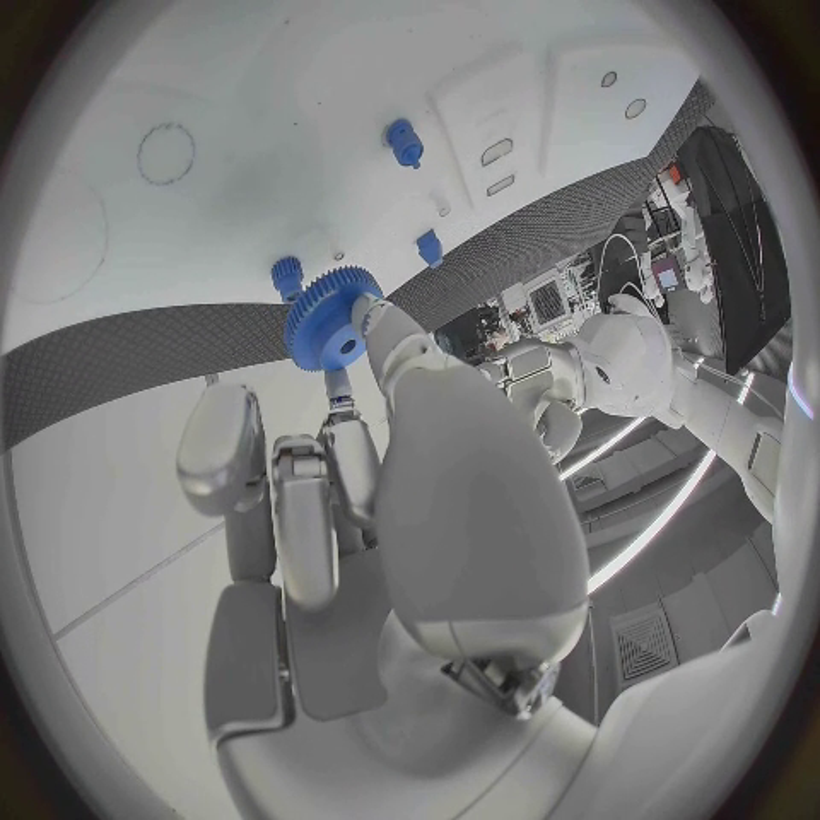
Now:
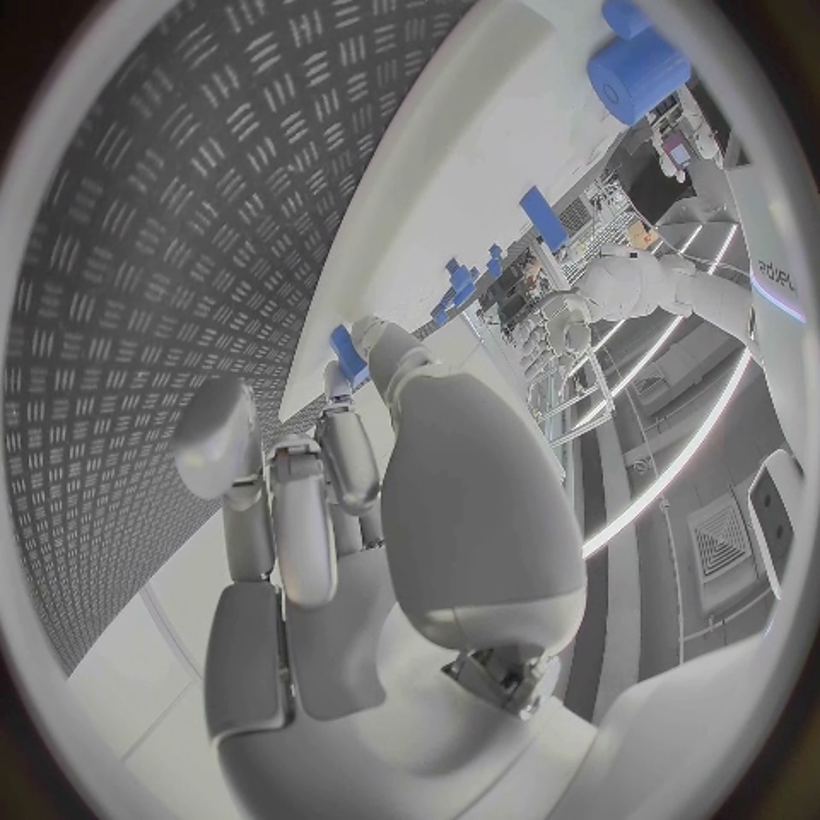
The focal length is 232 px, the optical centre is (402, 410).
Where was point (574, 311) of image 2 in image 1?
[559, 381]
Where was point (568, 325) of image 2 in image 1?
[545, 401]
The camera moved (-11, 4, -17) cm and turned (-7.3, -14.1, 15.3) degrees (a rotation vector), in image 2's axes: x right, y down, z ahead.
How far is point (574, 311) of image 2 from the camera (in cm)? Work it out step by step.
Same point in image 1: (559, 381)
Lens distortion: too large to triangulate
Depth: about 35.8 cm
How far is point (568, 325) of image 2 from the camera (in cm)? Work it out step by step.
Same point in image 1: (545, 401)
Lens distortion: too large to triangulate
Depth: about 37.1 cm
